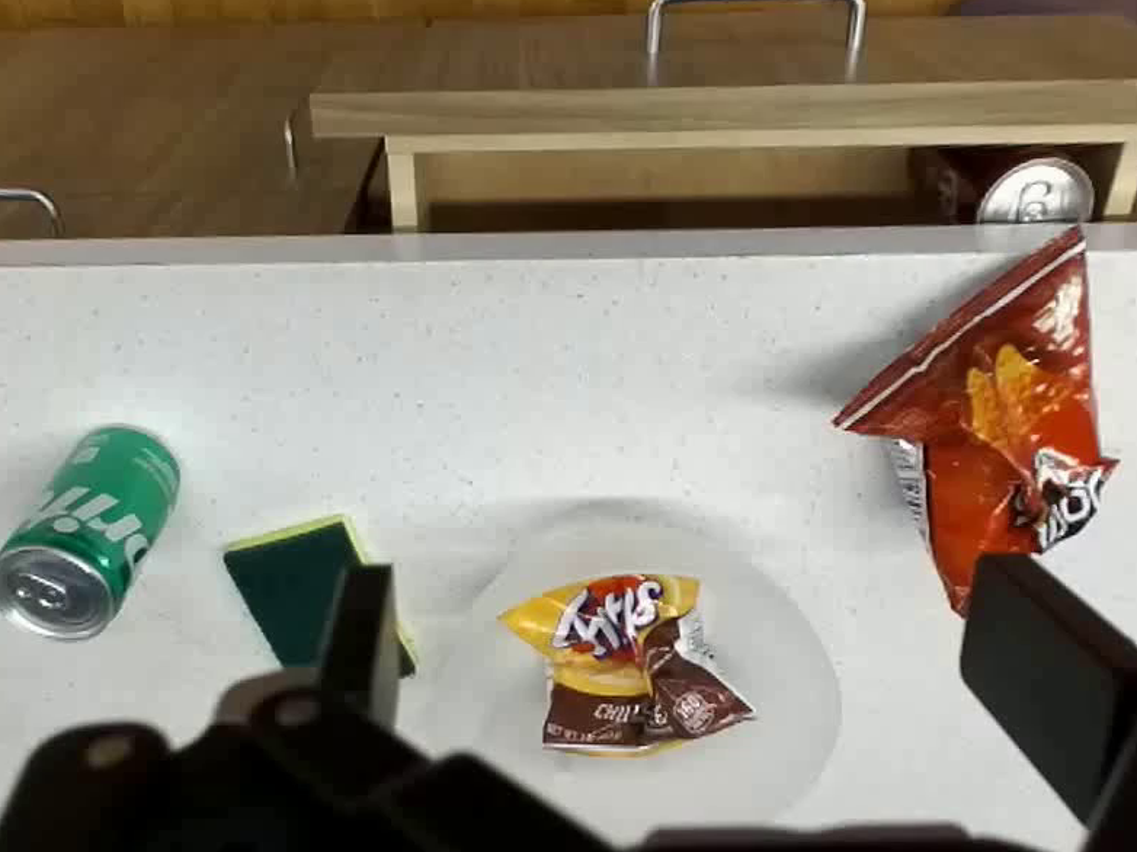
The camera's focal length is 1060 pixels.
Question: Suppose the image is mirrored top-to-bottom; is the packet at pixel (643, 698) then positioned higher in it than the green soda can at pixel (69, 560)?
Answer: yes

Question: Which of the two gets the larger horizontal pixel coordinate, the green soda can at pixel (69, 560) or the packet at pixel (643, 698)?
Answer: the packet

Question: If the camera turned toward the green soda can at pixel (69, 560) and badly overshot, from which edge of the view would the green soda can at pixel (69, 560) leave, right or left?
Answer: right

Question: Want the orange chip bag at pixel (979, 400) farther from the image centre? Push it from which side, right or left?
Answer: left

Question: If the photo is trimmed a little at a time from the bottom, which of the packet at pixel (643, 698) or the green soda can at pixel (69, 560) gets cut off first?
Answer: the packet

